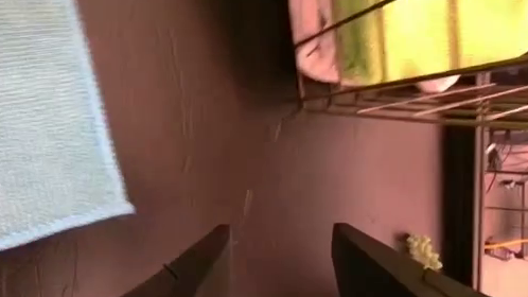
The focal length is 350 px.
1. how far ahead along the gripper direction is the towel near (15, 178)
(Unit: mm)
18 mm
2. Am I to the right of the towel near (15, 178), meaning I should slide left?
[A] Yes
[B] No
A
